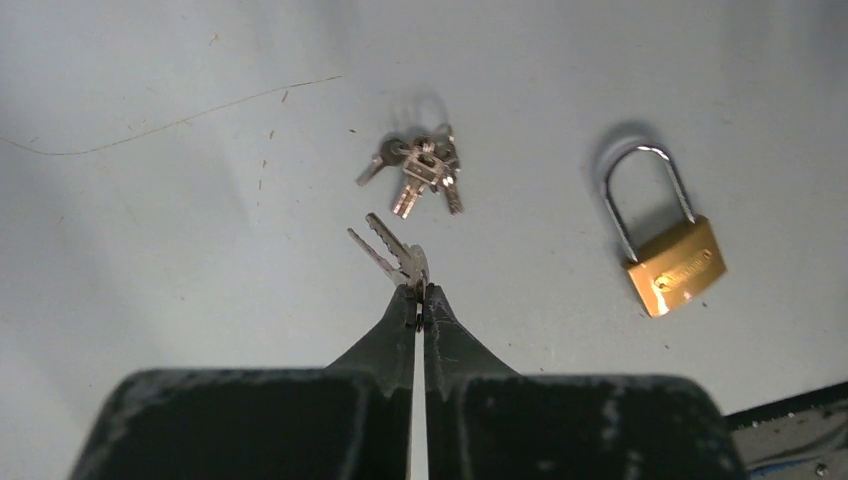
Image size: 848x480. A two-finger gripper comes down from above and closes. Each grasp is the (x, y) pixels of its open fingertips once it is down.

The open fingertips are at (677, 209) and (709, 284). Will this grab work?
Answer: Yes

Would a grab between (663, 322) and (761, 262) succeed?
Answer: No

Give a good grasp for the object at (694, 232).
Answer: [[631, 316], [699, 201]]

